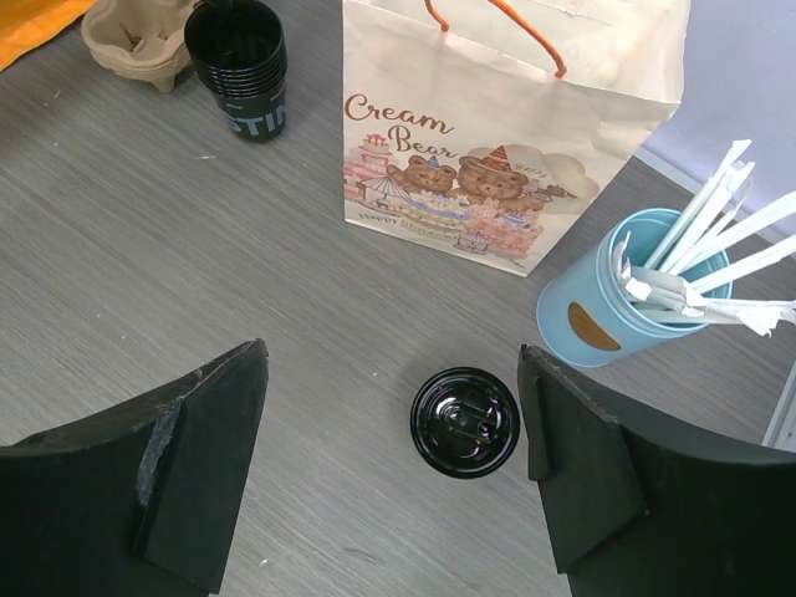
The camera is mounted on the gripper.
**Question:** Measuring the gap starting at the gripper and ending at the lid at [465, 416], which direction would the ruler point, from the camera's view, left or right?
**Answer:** right

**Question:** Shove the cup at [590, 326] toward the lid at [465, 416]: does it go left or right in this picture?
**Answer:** left

